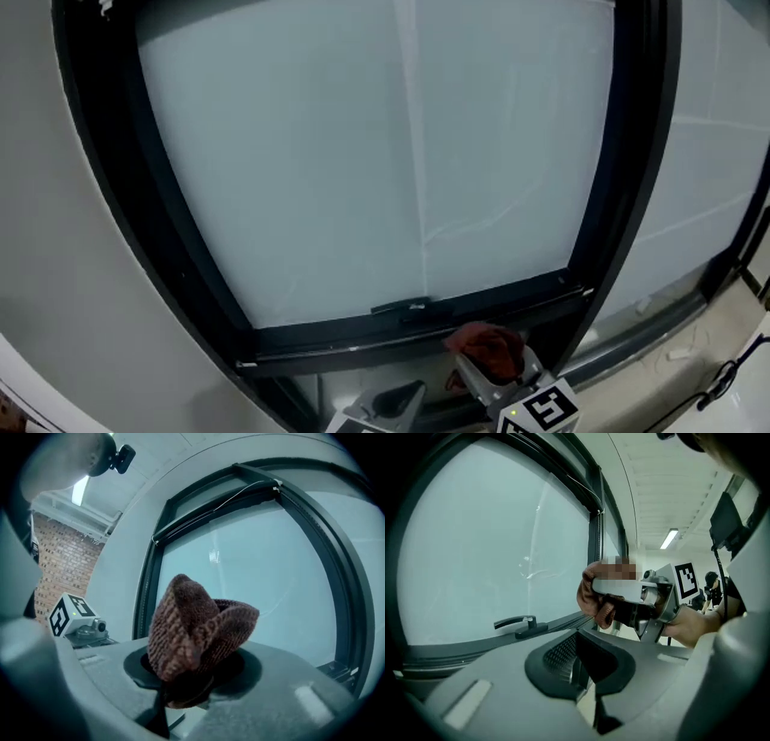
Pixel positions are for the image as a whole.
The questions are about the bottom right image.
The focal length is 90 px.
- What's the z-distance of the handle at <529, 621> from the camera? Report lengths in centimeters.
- 24.9 centimeters
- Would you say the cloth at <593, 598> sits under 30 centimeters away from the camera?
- yes
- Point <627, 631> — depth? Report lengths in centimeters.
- 214.0 centimeters
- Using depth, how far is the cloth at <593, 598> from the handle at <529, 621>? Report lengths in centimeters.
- 21.7 centimeters
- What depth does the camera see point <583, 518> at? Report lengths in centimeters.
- 53.3 centimeters
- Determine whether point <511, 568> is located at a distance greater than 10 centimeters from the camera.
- yes
